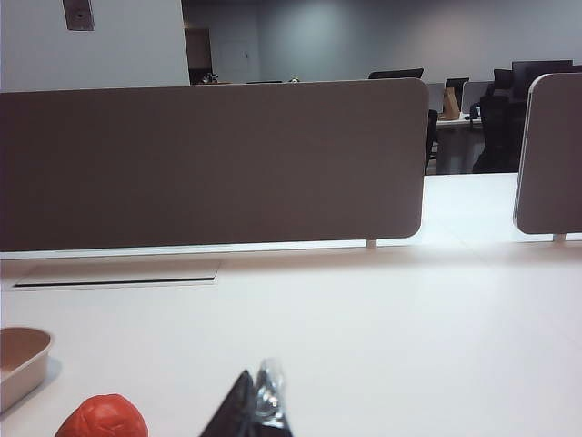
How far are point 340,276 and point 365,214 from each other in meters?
0.162

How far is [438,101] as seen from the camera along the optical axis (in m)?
4.276

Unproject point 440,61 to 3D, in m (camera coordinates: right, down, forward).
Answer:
(1.498, -1.614, 4.311)

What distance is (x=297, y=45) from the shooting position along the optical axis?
431.9 cm

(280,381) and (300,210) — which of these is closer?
(280,381)

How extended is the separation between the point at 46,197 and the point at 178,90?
35.0cm

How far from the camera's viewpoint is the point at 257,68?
454.1 centimetres

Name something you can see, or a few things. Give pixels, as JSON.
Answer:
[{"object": "lunchbox", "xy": [20, 363]}]

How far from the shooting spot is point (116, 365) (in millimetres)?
538

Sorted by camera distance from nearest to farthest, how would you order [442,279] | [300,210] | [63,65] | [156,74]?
[442,279]
[300,210]
[63,65]
[156,74]

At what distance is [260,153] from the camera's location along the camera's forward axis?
811 mm

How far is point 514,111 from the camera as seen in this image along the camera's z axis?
3.320m

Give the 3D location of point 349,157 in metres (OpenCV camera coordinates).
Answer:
(0.106, -0.118, 0.820)

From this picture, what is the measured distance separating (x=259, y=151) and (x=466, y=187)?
882mm

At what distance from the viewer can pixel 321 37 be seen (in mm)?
4288

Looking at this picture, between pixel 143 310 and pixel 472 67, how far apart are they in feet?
14.887

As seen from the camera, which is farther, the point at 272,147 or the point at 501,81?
the point at 501,81

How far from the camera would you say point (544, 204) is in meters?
0.869
